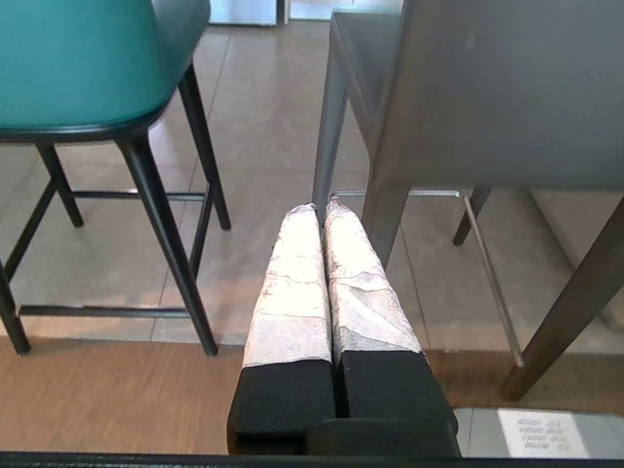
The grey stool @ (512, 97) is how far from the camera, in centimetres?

40.1 centimeters

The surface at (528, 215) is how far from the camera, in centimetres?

125.0 centimeters

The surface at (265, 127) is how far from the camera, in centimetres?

150.5 centimeters

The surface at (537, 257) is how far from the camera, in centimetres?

115.0 centimeters

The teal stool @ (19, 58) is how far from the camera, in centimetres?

36.9 centimeters

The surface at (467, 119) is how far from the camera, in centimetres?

40.9 centimeters

